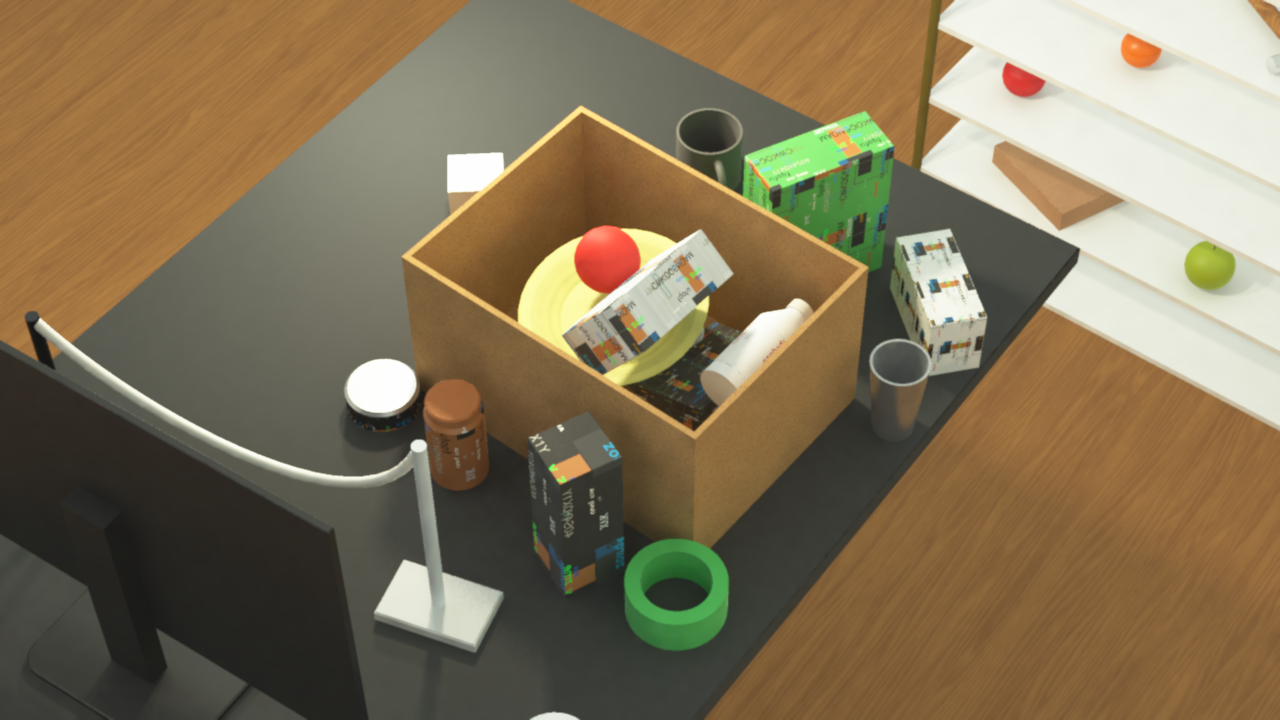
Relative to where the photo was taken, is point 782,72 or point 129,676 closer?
point 129,676

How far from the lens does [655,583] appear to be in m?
2.444

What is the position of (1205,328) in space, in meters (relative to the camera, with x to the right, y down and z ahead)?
(0.937, -0.052, 3.790)

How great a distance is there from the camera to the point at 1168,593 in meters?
3.462

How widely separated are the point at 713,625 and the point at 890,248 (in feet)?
1.975

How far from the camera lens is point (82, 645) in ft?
7.825

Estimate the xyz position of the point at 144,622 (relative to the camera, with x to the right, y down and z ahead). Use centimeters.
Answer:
(-49.6, 26.3, 228.7)

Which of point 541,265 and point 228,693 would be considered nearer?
point 228,693

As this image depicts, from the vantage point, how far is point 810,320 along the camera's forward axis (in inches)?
94.18

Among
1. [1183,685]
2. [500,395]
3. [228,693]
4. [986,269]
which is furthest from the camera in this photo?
[1183,685]

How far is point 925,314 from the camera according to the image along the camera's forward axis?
2578mm

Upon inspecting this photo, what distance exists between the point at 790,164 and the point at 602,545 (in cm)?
49.3

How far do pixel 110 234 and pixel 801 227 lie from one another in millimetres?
1743

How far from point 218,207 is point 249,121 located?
8.60 inches

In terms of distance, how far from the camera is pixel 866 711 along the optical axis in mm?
3330

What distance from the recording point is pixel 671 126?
2.898m

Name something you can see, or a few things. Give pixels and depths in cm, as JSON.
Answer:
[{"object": "cup", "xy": [897, 387], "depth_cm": 248.0}, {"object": "box", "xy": [648, 304], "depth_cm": 237.4}]

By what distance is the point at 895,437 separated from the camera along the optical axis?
2.560 m
